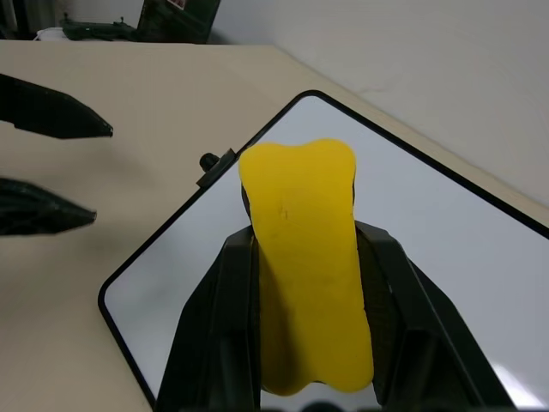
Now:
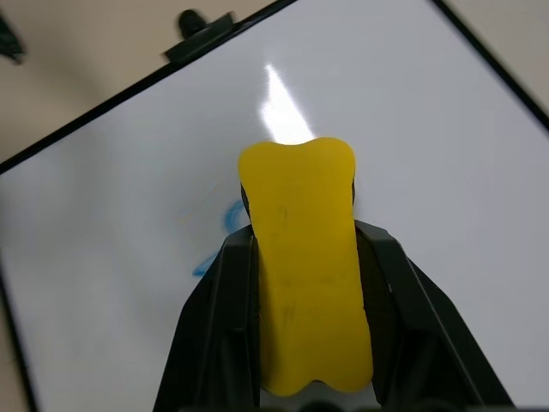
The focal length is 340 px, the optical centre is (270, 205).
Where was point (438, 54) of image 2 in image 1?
[352, 128]
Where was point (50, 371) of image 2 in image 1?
hidden
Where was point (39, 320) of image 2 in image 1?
[152, 359]
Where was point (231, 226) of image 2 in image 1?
hidden
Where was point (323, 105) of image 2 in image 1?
hidden
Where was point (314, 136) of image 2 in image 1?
hidden
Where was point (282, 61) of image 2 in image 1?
hidden
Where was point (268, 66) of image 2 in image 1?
hidden
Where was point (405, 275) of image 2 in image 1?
on the gripper
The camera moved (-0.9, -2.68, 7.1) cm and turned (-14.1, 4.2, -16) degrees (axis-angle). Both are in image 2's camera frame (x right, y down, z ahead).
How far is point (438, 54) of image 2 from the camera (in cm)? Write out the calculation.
Match in image 1: (352, 128)
Lens distortion: small
Without the rotation = (352, 128) rotated by (14.1, -4.2, 16) degrees = (363, 61)
Parallax in x = 363 - 438 = -75 px
Pixels from centre = 363 - 270 = 93 px
Depth = (focal length * move right - pixels from centre * move ahead) / parallax = (340 * (-0.9) - 93 * 7.1) / (-75) = (-306 - 660.3) / (-75) = -966.3 / (-75) = 12.9 cm
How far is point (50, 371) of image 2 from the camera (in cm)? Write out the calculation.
Match in image 1: hidden, so can't triangulate
Estimated depth ~ 11.8 cm
